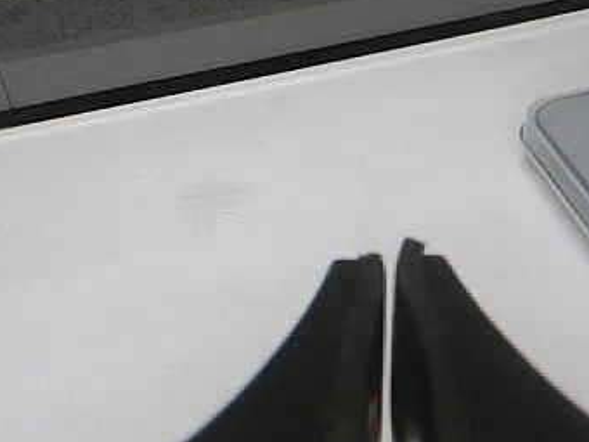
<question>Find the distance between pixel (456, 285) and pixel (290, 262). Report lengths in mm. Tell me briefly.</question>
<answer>The distance from pixel (456, 285) to pixel (290, 262) is 364 millimeters.</answer>
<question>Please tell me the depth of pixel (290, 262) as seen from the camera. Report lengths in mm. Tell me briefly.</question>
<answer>Pixel (290, 262) lies at roughly 471 millimeters from the camera.</answer>
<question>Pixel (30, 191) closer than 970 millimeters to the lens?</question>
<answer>Yep.</answer>
